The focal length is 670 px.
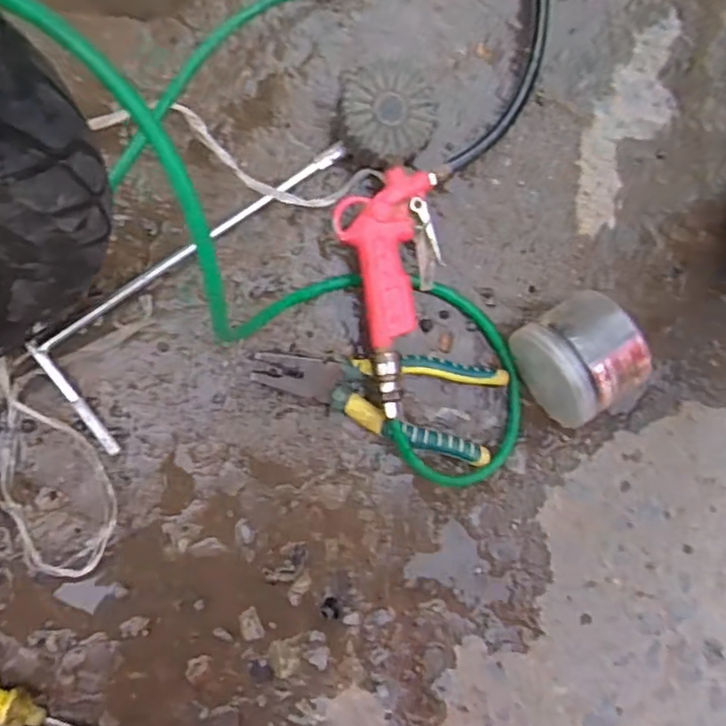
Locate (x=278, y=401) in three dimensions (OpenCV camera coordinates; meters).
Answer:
(-0.065, 0.030, 0.516)

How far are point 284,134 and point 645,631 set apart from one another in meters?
0.537

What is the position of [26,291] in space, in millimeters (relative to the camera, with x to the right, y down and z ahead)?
(-172, -36, 340)

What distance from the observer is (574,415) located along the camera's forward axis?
501 mm

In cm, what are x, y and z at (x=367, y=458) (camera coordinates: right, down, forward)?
(0.3, 7.6, 52.9)

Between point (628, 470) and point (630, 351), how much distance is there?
0.480ft

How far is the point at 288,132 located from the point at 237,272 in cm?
11.4

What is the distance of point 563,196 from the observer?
1.790 ft

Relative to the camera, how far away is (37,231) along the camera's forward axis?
27.8 cm

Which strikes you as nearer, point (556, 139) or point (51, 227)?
point (51, 227)

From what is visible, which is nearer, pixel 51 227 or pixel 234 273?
pixel 51 227

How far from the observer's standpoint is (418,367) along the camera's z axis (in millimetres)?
526

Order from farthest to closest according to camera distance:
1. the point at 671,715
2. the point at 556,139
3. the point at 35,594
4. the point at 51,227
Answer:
the point at 671,715
the point at 556,139
the point at 35,594
the point at 51,227

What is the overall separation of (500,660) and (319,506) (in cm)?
20.9

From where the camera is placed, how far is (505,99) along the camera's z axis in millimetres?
528

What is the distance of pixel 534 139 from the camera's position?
0.539 metres

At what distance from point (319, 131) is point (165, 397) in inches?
9.17

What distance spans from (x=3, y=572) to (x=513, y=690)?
0.421m

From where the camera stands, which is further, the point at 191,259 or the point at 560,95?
the point at 560,95

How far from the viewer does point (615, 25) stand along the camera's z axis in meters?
0.552

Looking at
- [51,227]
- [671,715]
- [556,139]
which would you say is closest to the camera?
[51,227]

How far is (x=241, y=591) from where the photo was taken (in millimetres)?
519

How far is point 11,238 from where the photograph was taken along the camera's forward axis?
276 millimetres
